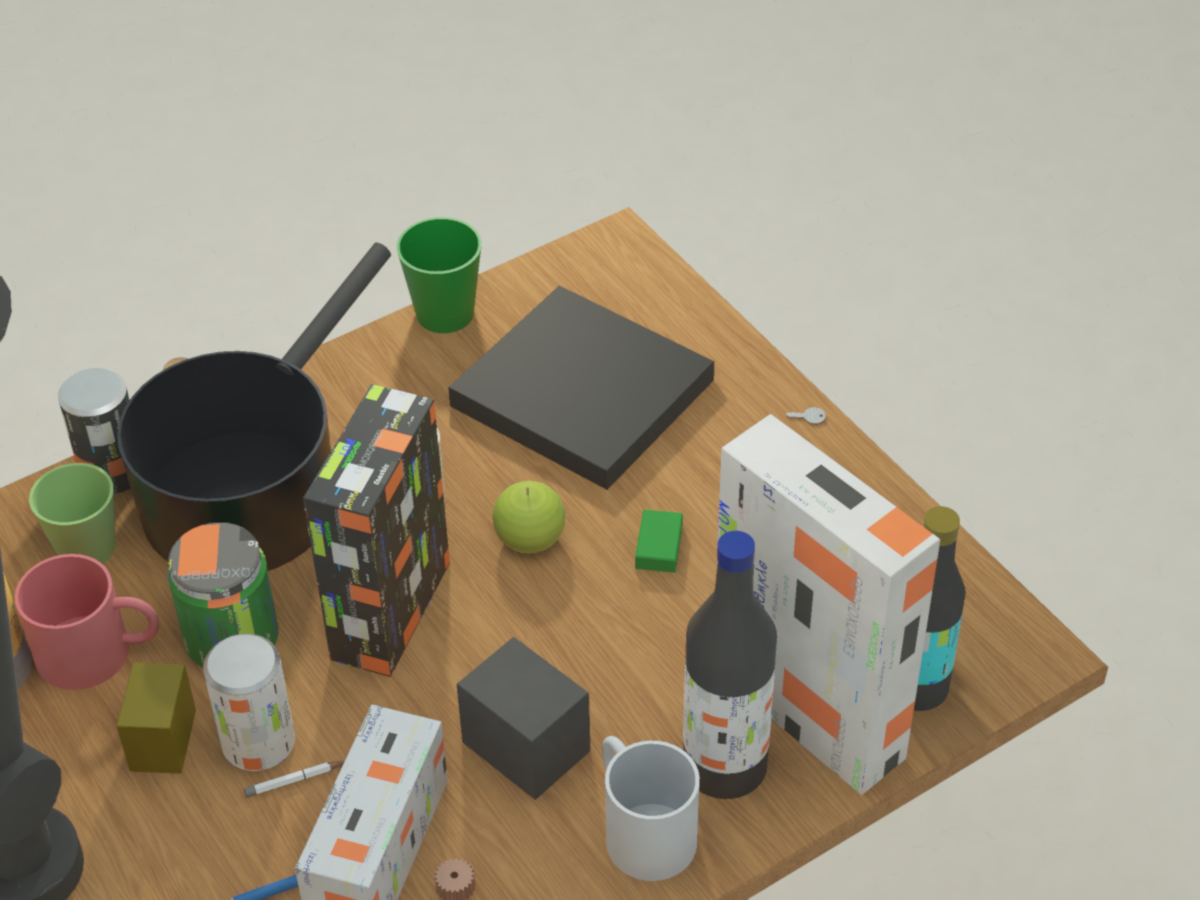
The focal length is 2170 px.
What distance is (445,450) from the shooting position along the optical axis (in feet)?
7.25

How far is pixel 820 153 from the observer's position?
3.93m

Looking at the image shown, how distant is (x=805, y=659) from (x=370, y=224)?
2105mm

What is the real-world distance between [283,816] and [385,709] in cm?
13.9

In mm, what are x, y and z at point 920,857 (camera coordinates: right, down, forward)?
(430, 547, 2914)

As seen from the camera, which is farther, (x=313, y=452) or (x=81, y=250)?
(x=81, y=250)

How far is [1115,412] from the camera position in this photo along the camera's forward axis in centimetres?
347.6

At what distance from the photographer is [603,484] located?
2168 mm

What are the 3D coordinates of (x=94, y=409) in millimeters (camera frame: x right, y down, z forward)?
(-486, -39, 2086)

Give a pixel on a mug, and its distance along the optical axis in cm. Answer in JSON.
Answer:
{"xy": [650, 792], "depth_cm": 189.8}

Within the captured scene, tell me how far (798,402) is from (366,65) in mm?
2096

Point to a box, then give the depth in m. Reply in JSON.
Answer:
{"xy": [524, 717], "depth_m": 1.873}

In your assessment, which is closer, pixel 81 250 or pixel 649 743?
pixel 649 743

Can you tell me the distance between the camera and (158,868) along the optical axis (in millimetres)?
1877

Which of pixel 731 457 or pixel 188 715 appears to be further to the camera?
pixel 188 715

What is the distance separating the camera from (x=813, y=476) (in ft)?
5.81

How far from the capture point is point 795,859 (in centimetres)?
188.6

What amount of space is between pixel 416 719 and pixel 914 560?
1.507 ft

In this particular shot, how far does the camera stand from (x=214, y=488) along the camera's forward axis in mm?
2174
